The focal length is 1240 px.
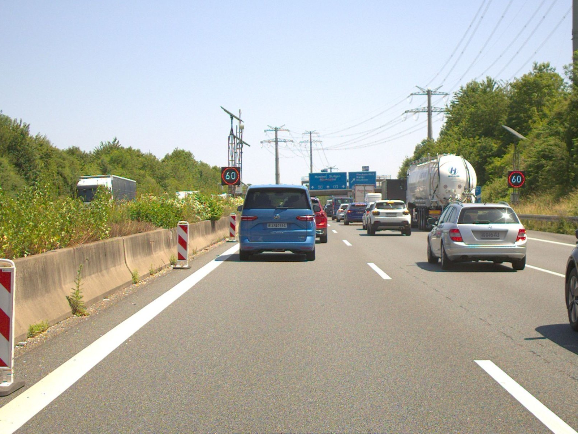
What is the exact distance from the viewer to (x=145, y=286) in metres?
21.2

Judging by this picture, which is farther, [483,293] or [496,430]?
[483,293]

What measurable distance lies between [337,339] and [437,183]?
48648 mm

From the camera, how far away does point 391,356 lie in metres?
11.8

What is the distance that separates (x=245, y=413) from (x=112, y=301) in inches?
371

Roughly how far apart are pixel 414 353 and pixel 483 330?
2.34 m

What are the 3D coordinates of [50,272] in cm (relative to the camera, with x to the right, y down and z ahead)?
(-285, 66, 1481)

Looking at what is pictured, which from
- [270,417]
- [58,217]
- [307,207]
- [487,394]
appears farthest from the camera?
[307,207]

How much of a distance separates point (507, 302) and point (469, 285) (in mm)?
3477

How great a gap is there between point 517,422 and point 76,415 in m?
3.02

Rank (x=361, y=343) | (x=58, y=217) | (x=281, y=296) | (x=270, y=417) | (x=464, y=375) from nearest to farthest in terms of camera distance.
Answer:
(x=270, y=417)
(x=464, y=375)
(x=361, y=343)
(x=58, y=217)
(x=281, y=296)

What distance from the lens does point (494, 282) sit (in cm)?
2246

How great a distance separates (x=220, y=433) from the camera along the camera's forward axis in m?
8.08

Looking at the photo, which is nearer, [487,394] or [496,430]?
[496,430]

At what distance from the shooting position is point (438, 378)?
1039 cm

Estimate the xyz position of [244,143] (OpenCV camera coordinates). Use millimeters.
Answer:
(-2726, -4455, 75427)

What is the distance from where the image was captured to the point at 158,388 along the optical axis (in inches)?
391

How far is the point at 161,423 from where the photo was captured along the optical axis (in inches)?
331

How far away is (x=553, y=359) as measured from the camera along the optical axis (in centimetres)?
1171

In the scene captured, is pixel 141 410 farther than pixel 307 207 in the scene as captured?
No

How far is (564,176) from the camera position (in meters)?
78.9

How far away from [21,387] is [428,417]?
3212 millimetres

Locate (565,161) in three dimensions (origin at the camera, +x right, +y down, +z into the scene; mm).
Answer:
(17608, -3546, 78762)
